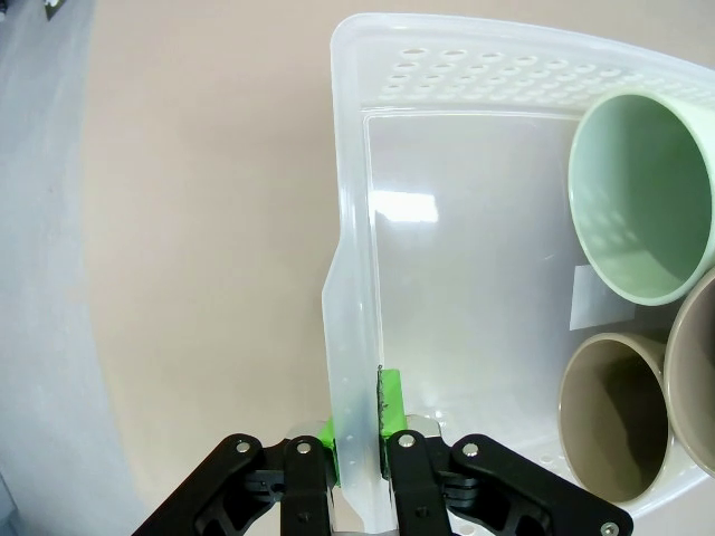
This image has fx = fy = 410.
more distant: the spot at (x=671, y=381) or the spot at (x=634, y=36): The spot at (x=634, y=36).
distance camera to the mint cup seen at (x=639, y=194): 17.2 centimeters.
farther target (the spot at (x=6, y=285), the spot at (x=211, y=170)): The spot at (x=6, y=285).
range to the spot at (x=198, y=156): 25.6 centimeters.
